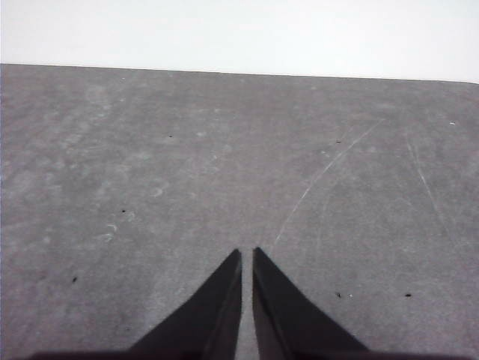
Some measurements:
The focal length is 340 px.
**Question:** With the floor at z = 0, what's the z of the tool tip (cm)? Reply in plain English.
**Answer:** The tips are 11.7 cm up.

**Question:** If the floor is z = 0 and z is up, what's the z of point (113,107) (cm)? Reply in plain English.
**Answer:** It's 0.0 cm up.

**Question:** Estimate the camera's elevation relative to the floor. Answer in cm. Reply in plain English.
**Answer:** It's 21.1 cm up.

